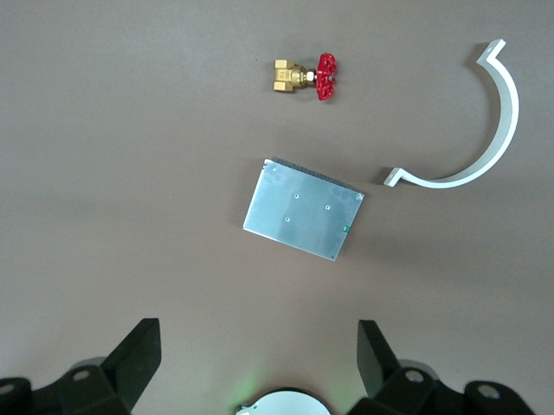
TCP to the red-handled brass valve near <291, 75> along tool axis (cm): 24.5
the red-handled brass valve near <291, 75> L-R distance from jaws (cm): right 2.3
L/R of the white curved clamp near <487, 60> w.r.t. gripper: right
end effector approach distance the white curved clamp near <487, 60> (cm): 22.4
